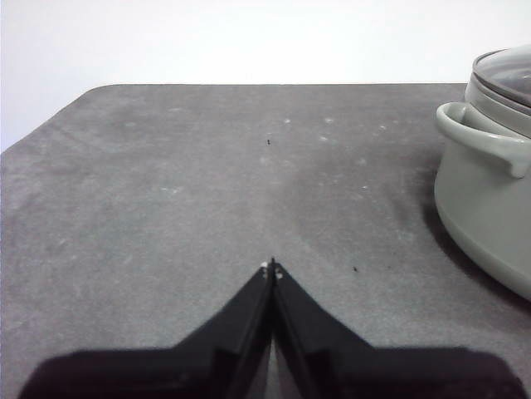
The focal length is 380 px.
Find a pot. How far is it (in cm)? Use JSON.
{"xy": [484, 174], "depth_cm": 25.9}
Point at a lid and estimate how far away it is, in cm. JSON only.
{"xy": [504, 70], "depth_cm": 31.5}
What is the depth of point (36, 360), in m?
0.239
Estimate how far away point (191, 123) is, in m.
0.585
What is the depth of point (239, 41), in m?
0.725
